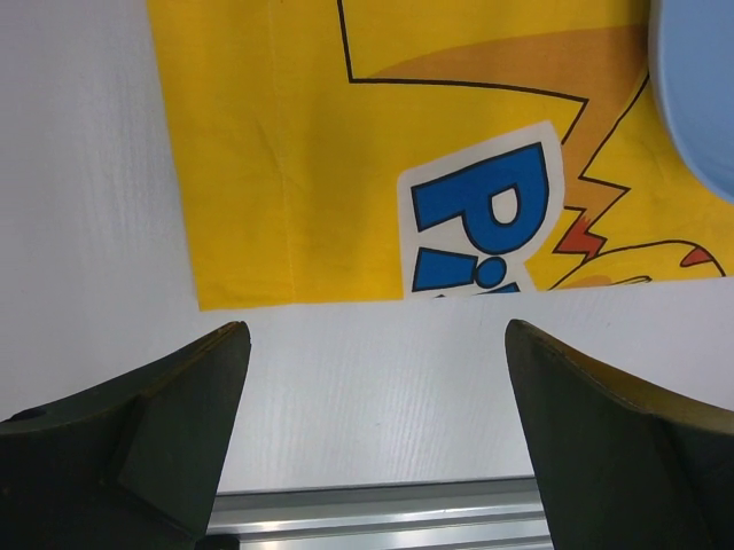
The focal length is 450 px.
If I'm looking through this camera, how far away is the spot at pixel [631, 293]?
255 mm
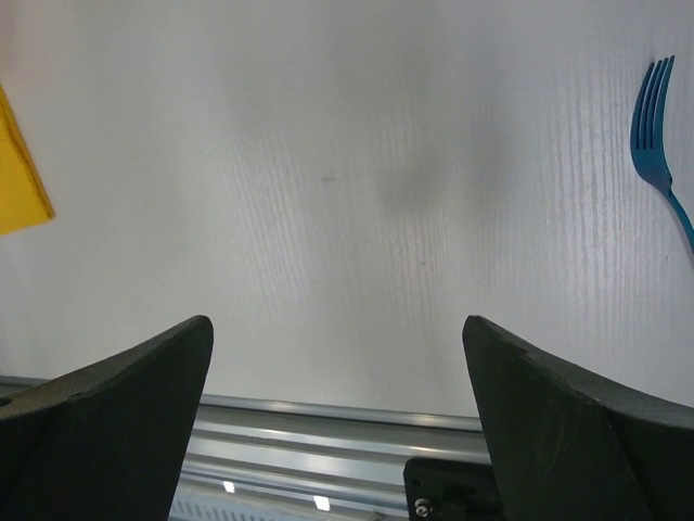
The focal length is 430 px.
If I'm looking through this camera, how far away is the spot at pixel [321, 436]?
342 mm
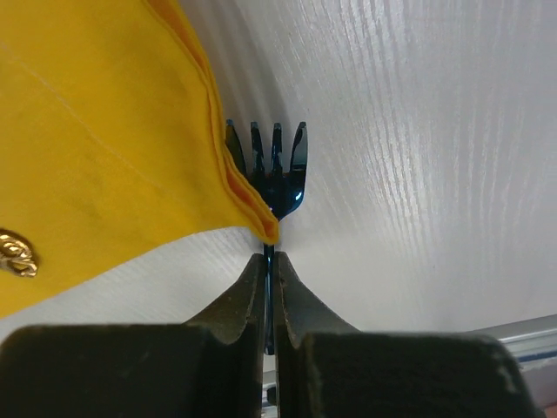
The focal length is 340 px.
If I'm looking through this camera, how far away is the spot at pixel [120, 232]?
133 mm
